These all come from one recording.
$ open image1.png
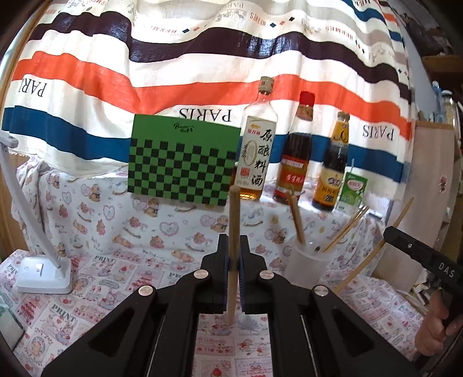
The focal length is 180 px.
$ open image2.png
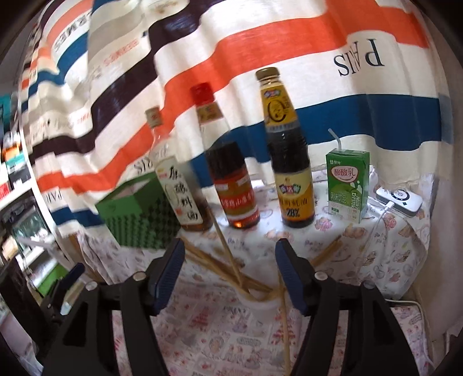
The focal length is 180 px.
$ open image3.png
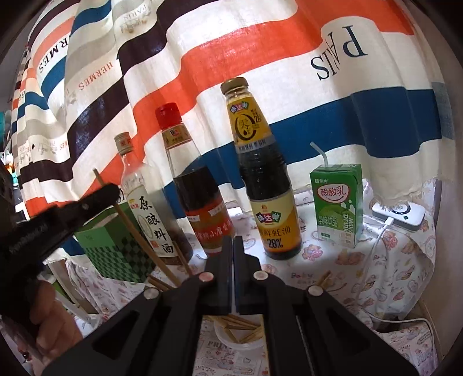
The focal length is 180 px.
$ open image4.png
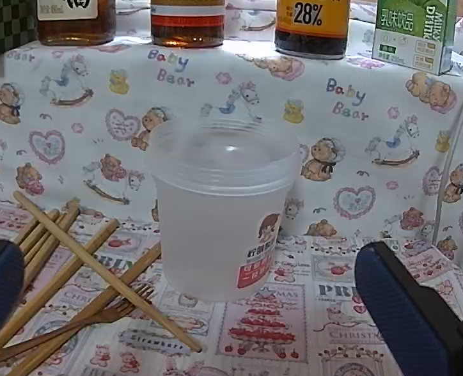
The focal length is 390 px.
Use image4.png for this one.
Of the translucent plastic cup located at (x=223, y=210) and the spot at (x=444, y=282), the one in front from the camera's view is the translucent plastic cup located at (x=223, y=210).
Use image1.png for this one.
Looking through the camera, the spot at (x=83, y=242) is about 12 inches away.
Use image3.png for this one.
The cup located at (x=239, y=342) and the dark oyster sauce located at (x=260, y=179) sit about 8 inches from each other.
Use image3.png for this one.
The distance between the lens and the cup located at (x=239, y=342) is 7 inches.
